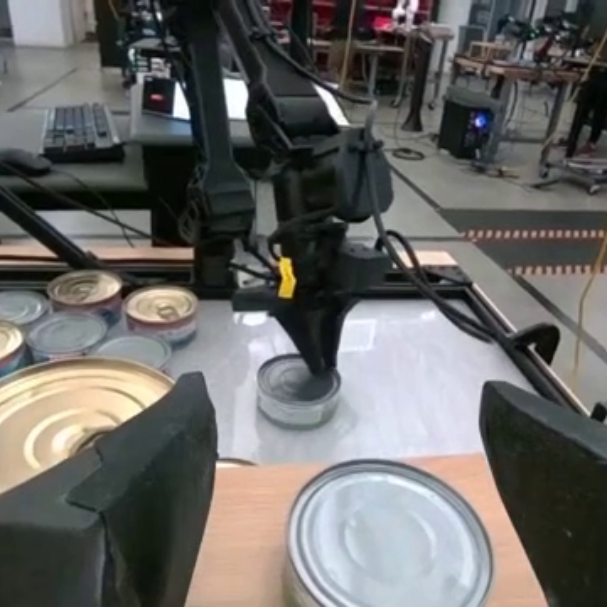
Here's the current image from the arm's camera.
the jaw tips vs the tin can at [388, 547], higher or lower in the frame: Higher.
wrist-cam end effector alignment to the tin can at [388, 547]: Right by 2 cm / down by 10 cm.
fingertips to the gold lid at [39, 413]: 15 cm.
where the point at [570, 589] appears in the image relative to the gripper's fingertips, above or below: Below.
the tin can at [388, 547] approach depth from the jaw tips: 7 cm.
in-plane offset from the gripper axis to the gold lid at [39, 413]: Left by 11 cm / down by 5 cm.
